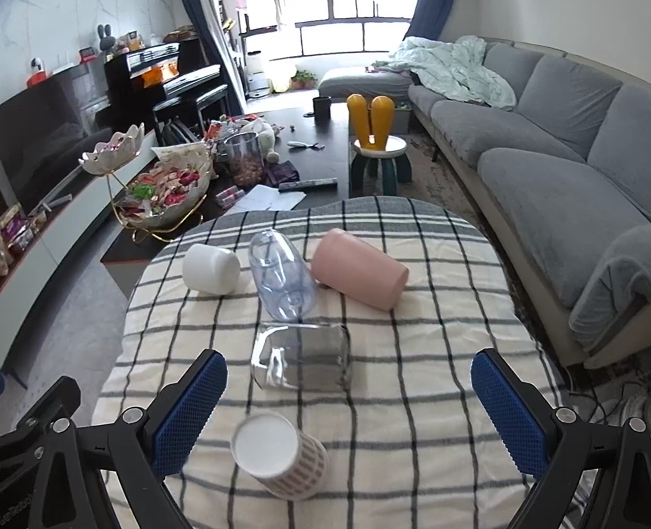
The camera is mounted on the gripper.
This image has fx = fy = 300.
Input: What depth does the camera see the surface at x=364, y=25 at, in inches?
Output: Approx. 134.3 in.
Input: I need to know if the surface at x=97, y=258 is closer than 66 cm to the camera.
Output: No.
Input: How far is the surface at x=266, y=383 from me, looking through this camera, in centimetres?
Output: Approx. 30.6 cm.
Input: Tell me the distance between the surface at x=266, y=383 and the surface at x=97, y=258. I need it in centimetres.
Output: Approx. 171.0 cm.
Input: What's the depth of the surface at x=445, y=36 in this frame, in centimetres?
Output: Approx. 227.4 cm.
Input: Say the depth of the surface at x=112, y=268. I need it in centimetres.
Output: Approx. 67.8 cm.
